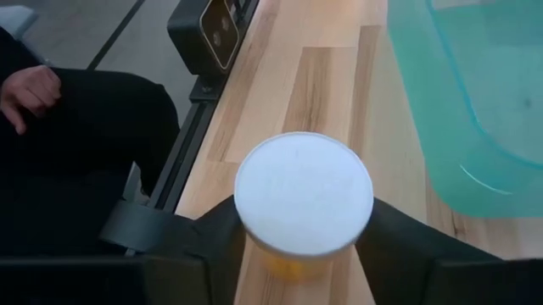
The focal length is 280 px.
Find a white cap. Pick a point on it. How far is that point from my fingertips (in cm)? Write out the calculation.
Where the fingertips would meet: pixel (300, 201), depth: about 10.9 cm
White cap: pixel (304, 191), depth: about 8.1 cm
Forward = object depth - fingertip depth = 8.1 - 10.9 = -2.8 cm
Right of the fingertips: about -0.1 cm
Down from the fingertips: about -0.8 cm
Straight-line distance = sqrt(forward^2 + right^2 + down^2) = sqrt((-2.8)^2 + (-0.1)^2 + (-0.8)^2) = 2.9 cm
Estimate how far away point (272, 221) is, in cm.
7.7
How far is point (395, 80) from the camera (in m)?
0.189
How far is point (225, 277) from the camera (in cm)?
7.4
